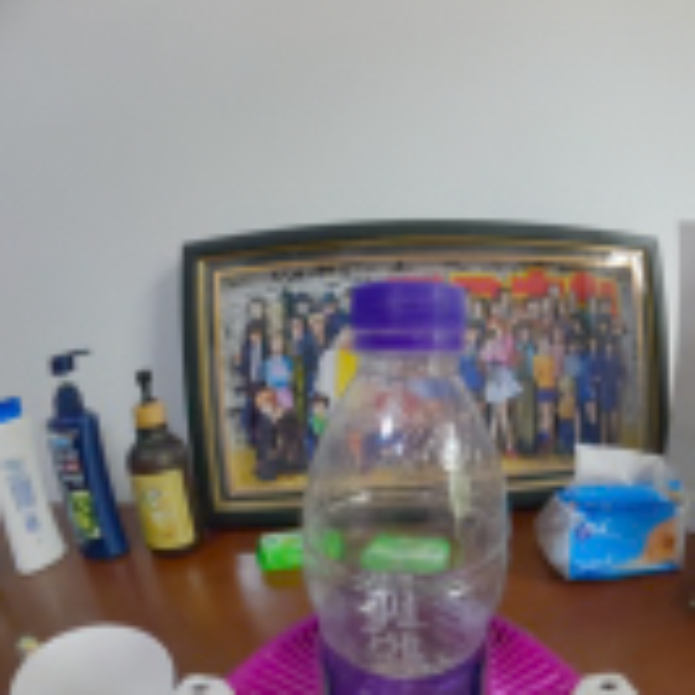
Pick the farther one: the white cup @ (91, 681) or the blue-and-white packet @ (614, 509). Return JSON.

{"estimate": "blue-and-white packet"}

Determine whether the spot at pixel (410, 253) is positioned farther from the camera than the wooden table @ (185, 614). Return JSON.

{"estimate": true}

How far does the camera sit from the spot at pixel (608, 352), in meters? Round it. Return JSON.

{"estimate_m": 0.51}

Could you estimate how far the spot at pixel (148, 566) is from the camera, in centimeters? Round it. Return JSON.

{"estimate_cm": 42}

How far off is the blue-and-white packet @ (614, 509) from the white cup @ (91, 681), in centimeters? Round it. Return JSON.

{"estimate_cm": 42}

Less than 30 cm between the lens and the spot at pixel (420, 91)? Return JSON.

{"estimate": false}

